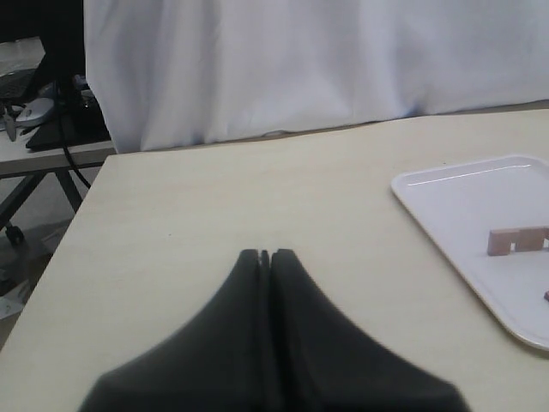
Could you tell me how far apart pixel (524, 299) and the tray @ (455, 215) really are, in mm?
124 mm
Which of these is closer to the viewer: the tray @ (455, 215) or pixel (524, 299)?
pixel (524, 299)
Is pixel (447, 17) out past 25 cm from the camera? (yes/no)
yes
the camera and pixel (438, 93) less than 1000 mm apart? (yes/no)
yes
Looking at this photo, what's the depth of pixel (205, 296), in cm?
40.0 cm
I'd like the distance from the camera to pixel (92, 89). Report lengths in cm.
64.6 cm
